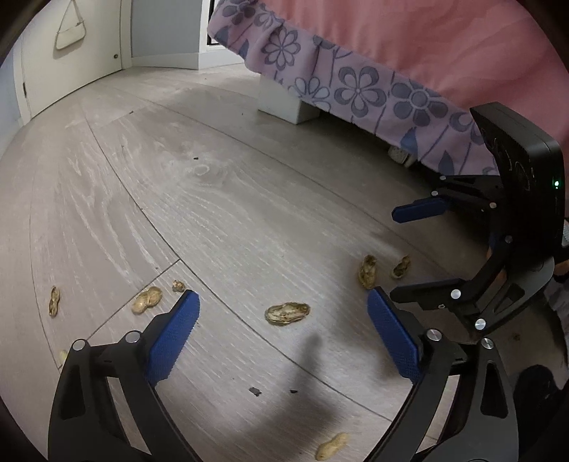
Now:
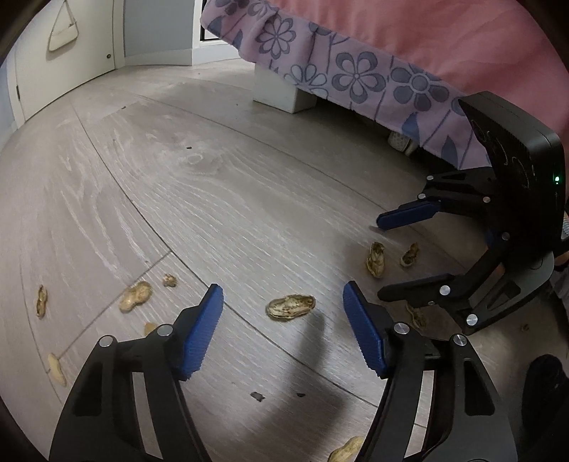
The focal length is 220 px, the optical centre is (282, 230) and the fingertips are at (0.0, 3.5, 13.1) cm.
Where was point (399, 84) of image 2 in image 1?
[399, 100]
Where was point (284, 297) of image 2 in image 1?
[281, 304]
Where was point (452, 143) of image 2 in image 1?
[449, 158]
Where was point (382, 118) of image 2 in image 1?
[382, 132]
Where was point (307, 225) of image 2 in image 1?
[305, 237]
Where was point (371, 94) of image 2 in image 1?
[371, 108]
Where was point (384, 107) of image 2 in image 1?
[384, 122]
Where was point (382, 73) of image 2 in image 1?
[383, 88]
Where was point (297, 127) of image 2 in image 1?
[300, 139]
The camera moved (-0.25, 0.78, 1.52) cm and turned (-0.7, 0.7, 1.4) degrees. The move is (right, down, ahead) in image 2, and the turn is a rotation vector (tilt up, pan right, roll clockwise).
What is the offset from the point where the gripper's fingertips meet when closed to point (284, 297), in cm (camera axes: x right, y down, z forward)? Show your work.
Same point in image 1: (281, 304)
Lens distortion: small
With the camera's turn undone = (281, 304) rotated by (0.7, -0.7, -1.4) degrees = (280, 301)
Parallax in x = 280 - 284 = -4 px, too small to triangulate
Depth ≈ 13.6 cm
Right of the camera ≈ 0.1 cm
Down from the camera ≈ 4.3 cm
From the fingertips = (right, down, depth) - fingertips = (0.1, 4.3, 13.6) - (0.0, 3.5, 13.1) = (0.1, 0.8, 0.5) cm
Would the fingertips close on that exact spot? yes
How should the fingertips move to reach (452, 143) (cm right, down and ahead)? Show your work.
Same point in image 1: (449, 158)
Lens distortion: too large to triangulate
Depth ≈ 19.4 cm
Right of the camera ≈ 21.0 cm
Down from the camera ≈ -10.8 cm
From the fingertips = (right, down, depth) - fingertips = (21.0, -10.8, 19.4) - (0.0, 3.5, 13.1) = (21.0, -14.3, 6.3) cm
Would the fingertips close on that exact spot? no
